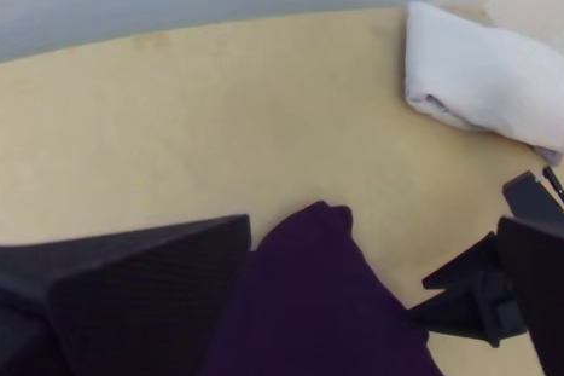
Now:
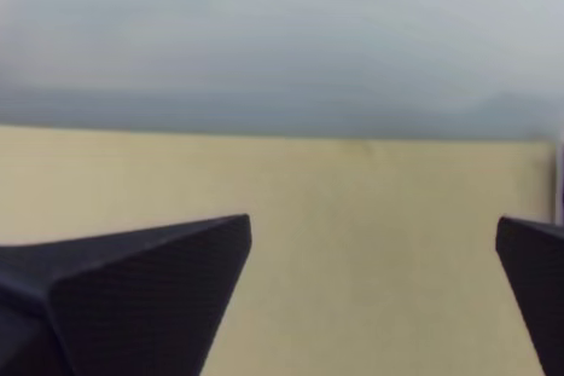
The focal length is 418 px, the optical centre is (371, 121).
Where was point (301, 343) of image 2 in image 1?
hidden
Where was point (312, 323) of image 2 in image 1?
hidden
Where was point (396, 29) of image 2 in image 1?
out of view
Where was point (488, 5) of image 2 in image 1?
out of view
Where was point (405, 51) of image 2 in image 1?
out of view
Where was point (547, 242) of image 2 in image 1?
on the gripper
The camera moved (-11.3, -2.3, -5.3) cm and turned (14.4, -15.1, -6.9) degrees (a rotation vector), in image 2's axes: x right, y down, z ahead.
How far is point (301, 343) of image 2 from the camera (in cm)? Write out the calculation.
In image 1: hidden, so can't triangulate
Depth by eye ≈ 32.6 cm
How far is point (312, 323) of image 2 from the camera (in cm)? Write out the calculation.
In image 1: hidden, so can't triangulate
Depth by eye ≈ 34.3 cm
